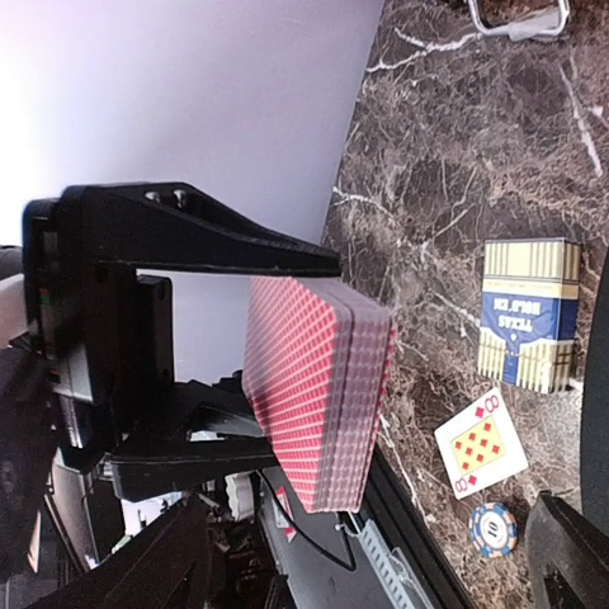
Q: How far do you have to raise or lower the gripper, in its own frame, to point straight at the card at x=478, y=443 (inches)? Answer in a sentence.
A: The TCP, moving up or down in the end effector's frame to center on the card at x=478, y=443, needs to go 5.5 inches down.
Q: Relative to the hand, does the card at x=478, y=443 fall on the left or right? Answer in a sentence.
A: To line up with the card at x=478, y=443, the gripper must shift right.
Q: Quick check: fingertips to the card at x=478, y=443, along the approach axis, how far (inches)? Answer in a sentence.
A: Along the gripper's pointing direction, the card at x=478, y=443 lies ahead of the fingertips by 6.8 inches.
